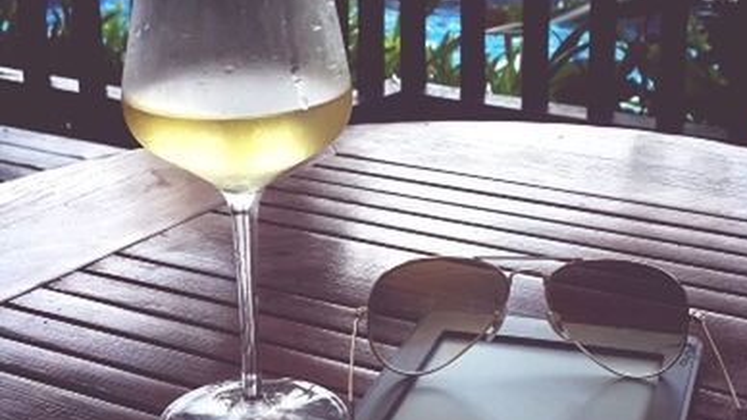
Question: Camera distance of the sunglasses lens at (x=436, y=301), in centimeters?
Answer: about 71.1 cm

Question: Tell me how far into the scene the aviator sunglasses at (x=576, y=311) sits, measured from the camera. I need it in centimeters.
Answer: about 70.0 cm

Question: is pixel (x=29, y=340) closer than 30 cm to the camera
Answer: no

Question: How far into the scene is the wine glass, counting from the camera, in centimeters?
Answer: about 65.9 cm

